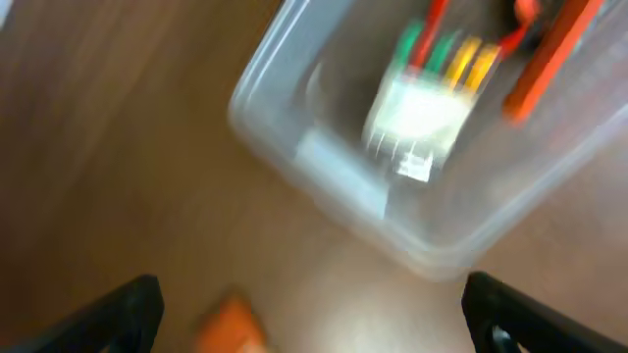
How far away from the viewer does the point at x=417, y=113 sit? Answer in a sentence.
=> Looking through the camera, the point at x=417, y=113 is about 0.237 metres away.
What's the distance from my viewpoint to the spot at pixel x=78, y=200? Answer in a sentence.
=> The image puts the spot at pixel x=78, y=200 at a depth of 0.372 metres.
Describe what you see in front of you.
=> I see a translucent plastic bin on a brown surface, with several colorful items inside, including red, green, yellow and orange pieces. An orange object lies outside the bin near the bottom edge, and dark gripper fingers show at the lower corners. The view is quite blurry.
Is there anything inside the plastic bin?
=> Yes, several colorful items.
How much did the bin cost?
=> I can't tell the bin's price from a photo.
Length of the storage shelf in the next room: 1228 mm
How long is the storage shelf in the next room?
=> The storage shelf in the next room is 1228 mm long.
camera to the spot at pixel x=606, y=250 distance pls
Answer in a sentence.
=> The distance from the camera to the spot at pixel x=606, y=250 comes out to 0.279 metres.
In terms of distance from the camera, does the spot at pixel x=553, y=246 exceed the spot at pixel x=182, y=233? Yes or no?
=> no
